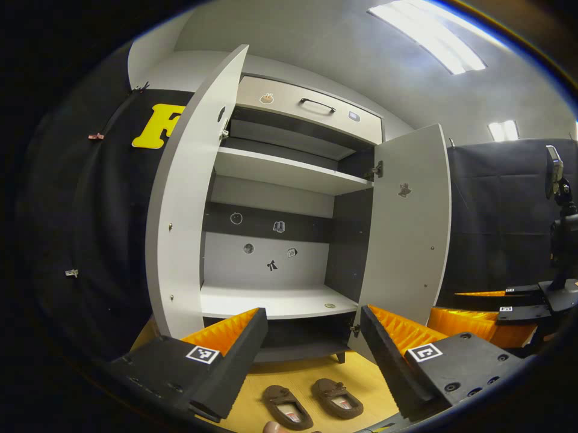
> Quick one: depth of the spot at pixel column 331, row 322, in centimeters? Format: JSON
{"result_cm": 64.6}
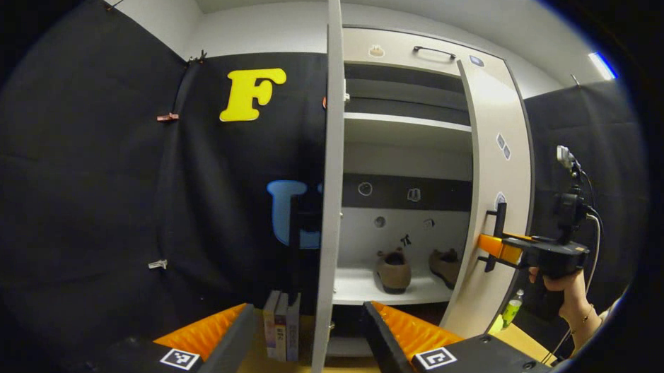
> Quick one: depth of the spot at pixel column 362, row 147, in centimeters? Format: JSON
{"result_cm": 75.1}
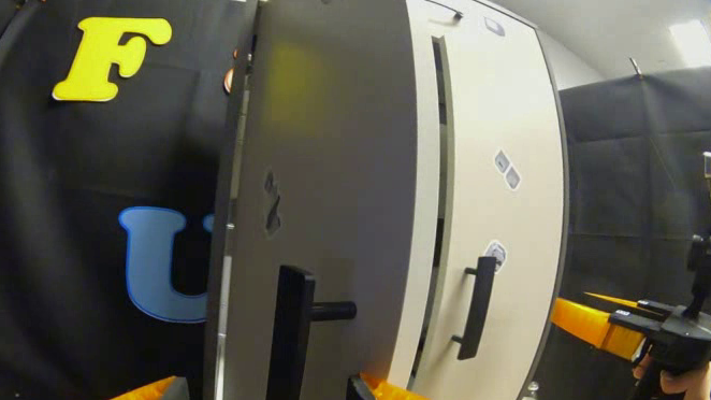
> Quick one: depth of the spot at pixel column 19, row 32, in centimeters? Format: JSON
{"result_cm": 50.0}
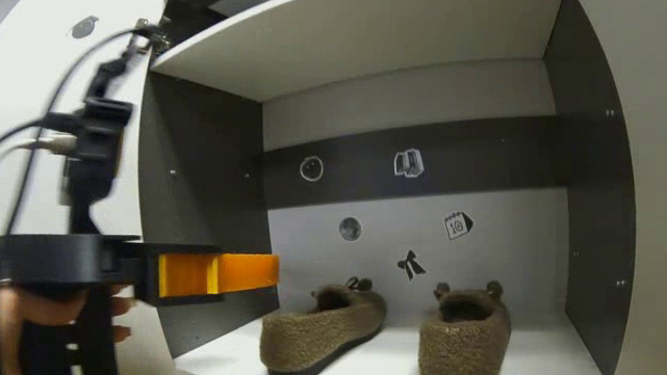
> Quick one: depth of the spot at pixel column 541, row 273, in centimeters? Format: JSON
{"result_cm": 39.0}
